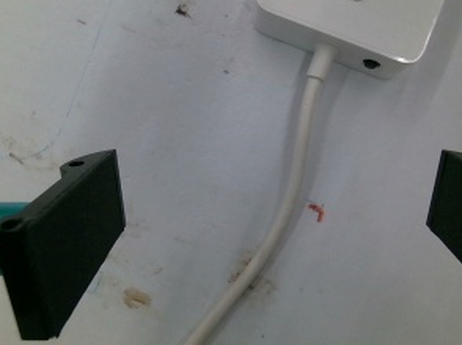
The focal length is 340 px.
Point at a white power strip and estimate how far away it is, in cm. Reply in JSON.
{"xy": [366, 13], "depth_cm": 16.1}
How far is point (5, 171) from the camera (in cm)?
19.3
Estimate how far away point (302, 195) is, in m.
0.188
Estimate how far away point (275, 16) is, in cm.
16.4
